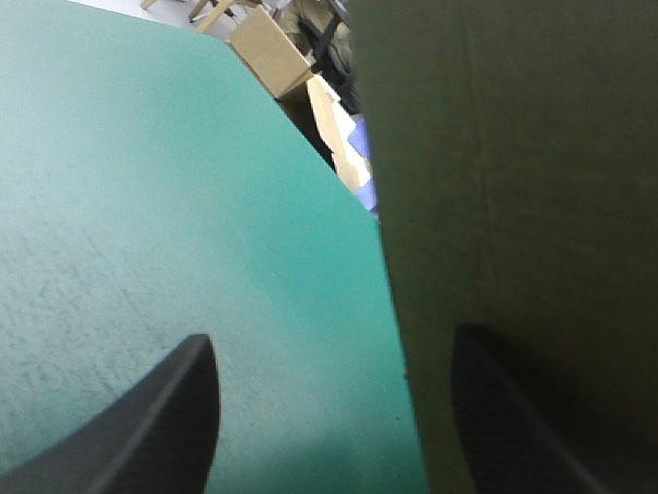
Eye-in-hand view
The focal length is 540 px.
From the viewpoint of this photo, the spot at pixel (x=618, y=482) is 6cm away.
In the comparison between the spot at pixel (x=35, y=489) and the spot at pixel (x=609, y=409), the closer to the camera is the spot at pixel (x=35, y=489).
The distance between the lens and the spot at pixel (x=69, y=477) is 7cm.
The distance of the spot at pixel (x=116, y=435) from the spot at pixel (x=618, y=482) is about 6cm.
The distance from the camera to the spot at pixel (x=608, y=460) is 7cm.
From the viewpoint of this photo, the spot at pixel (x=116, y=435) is 8cm away.
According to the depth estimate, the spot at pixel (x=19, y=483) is 7cm from the camera.
